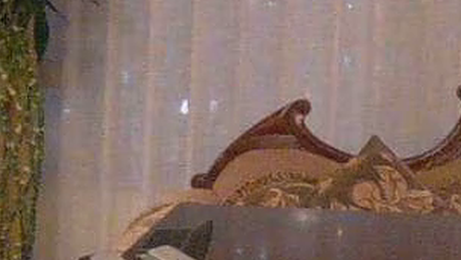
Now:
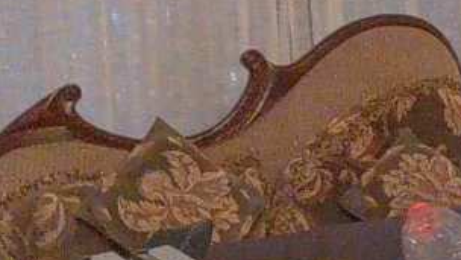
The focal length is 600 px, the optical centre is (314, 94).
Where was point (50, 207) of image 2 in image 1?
[275, 200]
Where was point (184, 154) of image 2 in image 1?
[393, 170]
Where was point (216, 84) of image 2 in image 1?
[433, 114]
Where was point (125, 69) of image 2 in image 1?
[351, 97]
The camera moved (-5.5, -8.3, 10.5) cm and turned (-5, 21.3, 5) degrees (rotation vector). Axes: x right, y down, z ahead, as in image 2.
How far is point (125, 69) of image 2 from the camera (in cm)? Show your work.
Same point in image 1: (351, 97)
Lens distortion: small
Without the rotation = (351, 97) rotated by (5, -21.3, -5) degrees = (119, 50)
Disparity in y = 50 − 69 = -19 px
Pixels from centre = 50 − 94 = -44 px
Depth = (focal length × move down − pixels from centre × move ahead) ÷ disparity = (600 × (-8.3) − (-44) × 10.5) ÷ (-19) = (-4980 − (-462)) ÷ (-19) = -4518 ÷ (-19) = 237.8 cm
